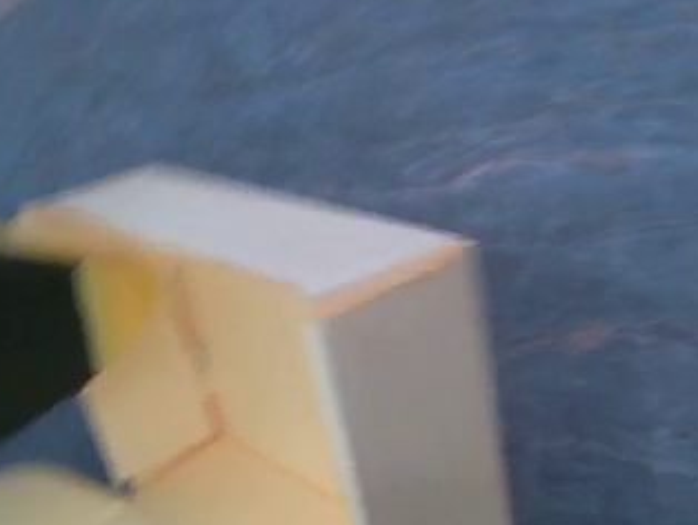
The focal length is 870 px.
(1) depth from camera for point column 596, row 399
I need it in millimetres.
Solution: 306 mm
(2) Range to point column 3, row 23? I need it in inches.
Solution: 27.3 in
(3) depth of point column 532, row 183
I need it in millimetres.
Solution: 393 mm
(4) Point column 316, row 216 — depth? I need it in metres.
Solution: 0.206 m
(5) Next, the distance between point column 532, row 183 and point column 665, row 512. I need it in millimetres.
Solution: 172 mm
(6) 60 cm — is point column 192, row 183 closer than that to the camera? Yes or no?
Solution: yes
